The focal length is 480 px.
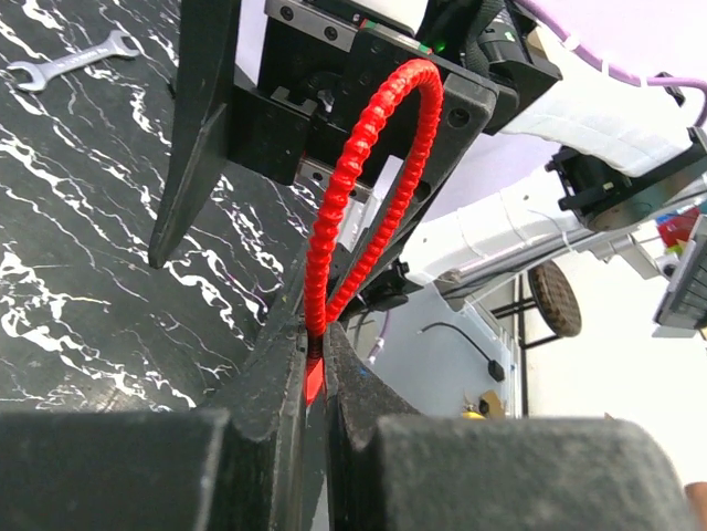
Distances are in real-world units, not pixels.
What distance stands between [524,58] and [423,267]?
0.315 meters

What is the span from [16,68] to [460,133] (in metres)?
0.487

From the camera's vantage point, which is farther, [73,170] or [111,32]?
[111,32]

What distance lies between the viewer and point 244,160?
0.828ft

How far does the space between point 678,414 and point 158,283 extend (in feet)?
8.246

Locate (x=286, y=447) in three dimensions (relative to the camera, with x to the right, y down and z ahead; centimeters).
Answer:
(-0.9, 2.4, 6.1)

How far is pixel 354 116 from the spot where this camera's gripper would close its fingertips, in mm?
107

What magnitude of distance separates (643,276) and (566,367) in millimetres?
1851

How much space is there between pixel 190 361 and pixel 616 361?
8.411ft

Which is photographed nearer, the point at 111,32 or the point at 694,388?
the point at 111,32

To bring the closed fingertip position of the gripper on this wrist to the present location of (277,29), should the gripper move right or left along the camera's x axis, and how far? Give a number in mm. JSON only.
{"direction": "left", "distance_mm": 20}

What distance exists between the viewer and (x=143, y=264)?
0.482m

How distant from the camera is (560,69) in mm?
311

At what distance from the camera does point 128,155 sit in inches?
20.49

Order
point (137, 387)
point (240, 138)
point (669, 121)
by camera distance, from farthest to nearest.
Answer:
1. point (137, 387)
2. point (669, 121)
3. point (240, 138)

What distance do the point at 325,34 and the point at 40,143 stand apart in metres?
0.388

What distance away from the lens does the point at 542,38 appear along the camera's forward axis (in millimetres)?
318

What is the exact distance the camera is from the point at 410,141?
0.689 feet

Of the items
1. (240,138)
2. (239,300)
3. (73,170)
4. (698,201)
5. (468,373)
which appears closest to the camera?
(240,138)

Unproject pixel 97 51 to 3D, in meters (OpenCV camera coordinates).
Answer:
(-0.300, -0.251, 0.538)

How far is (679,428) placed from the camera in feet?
7.206

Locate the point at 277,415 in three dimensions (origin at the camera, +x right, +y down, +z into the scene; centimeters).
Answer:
(-1.1, 2.3, 7.1)

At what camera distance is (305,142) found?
0.235 meters

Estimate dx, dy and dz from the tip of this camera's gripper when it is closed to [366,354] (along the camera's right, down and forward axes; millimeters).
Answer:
(30, 111, 554)

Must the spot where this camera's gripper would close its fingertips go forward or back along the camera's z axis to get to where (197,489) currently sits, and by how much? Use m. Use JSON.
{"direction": "back", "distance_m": 0.118}

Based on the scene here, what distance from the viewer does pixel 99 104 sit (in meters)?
0.517

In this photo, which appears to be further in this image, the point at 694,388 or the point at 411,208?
the point at 694,388
